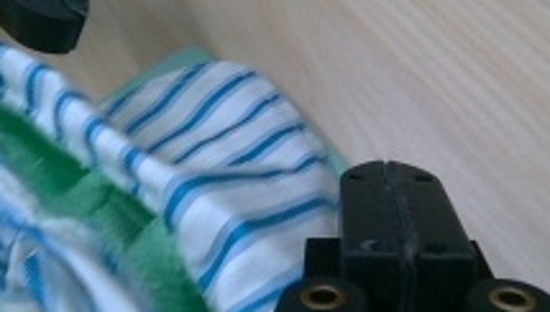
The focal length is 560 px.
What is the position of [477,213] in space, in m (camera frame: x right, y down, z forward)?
(0.063, 0.018, 0.166)

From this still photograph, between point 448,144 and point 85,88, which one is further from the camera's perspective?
point 85,88

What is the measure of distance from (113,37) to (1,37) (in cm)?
5.1

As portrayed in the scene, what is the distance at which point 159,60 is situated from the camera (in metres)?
0.227

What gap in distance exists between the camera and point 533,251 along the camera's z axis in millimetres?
156

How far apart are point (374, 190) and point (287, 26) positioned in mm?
145

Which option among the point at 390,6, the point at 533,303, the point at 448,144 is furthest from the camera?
the point at 390,6

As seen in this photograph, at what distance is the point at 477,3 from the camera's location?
0.216 m

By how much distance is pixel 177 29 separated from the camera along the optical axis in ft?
0.773

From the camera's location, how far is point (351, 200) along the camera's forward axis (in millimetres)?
90

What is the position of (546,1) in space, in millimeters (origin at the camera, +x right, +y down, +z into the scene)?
(107, -61, 210)

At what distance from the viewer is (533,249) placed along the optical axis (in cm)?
15.7

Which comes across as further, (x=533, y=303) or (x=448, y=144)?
(x=448, y=144)

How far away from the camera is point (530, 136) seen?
17.8 cm

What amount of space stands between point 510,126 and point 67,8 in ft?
0.454

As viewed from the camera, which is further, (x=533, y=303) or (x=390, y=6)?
(x=390, y=6)

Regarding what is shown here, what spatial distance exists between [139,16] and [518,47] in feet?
0.508

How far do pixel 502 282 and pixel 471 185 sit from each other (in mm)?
107

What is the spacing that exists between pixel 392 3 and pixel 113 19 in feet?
0.388

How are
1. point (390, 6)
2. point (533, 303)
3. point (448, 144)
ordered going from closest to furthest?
point (533, 303), point (448, 144), point (390, 6)

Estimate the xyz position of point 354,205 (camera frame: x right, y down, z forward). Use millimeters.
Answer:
(13, 8, 88)

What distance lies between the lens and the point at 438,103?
19.1 cm

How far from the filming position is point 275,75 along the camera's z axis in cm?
21.2
